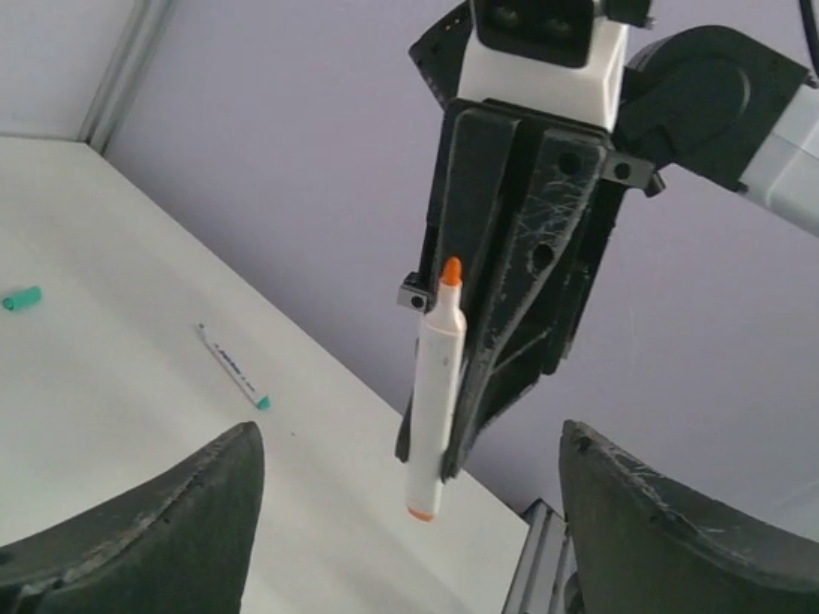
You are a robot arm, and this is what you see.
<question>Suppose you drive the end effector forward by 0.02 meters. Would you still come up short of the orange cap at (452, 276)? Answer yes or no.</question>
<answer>yes</answer>
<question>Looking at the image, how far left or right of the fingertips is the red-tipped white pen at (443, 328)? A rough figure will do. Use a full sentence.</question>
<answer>I need to move sideways to line up with the red-tipped white pen at (443, 328), and the move is 0.01 meters to the right.</answer>
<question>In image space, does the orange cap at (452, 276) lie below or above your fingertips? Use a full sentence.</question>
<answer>The orange cap at (452, 276) appears above the fingertips in the image.</answer>
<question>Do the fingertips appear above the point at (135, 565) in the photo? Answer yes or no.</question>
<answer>Yes.</answer>
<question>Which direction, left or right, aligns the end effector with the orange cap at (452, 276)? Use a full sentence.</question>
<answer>To reach the orange cap at (452, 276), the hand has to go right.</answer>
